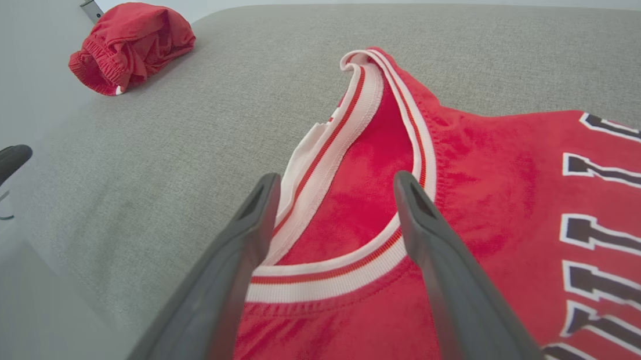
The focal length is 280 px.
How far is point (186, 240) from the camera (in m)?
0.22
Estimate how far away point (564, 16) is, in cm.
28.6
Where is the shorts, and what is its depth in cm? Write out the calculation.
Pixel: (131, 44)
Edges: (106, 11), (150, 76)
Span in pixels = √((150 − 106)² + (76 − 11)²) = 78 px
Real span ≈ 9.7 cm
Distance = focal length × real span / span in pixels = 280 × 9.7 / 78 = 34.8 cm
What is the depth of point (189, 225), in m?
0.22
